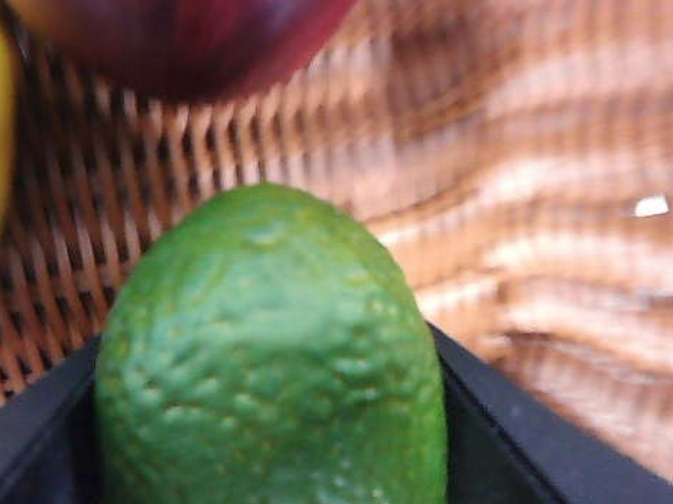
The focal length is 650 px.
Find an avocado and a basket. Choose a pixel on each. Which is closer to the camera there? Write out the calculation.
Avocado: at (269, 376), depth ≈ 7.9 cm
Basket: at (510, 109), depth ≈ 15.2 cm
Compare the depths: 7.9 < 15.2
Closer to the camera: avocado
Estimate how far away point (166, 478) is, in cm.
8.0
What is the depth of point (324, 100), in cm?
16.0
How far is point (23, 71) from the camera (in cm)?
14.8
